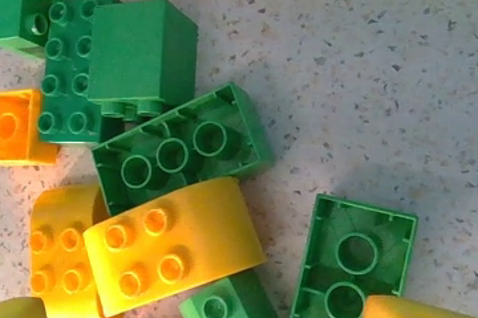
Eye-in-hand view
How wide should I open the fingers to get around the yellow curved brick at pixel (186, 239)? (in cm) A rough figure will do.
3 cm
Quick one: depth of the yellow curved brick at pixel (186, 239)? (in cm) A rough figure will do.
17 cm
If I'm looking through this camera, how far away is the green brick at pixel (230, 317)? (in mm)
169 mm
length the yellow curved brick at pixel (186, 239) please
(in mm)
57 mm
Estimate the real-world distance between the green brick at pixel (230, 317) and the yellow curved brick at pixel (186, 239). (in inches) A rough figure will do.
1 in
